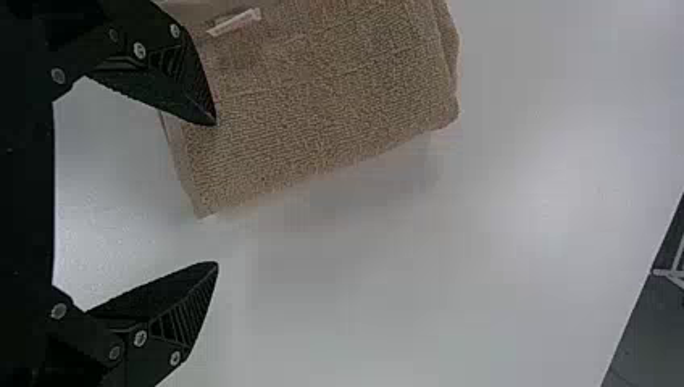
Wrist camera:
Depth-wise, which is further back, the point at (621, 287) or the point at (155, 318)? the point at (621, 287)
how far away is the point at (320, 45) from the point at (467, 173)
(Unit: centimeters) 14.0 centimetres
Estimate the distance between the camera and the point at (555, 181). (Unit: centimeters) 27.8 centimetres
For this image, determine the depth of the point at (467, 173). (Unit: centimeters) 26.2 centimetres
Distance of the point at (555, 181) relative to the point at (60, 115)? (Unit: centimeters) 34.8 centimetres
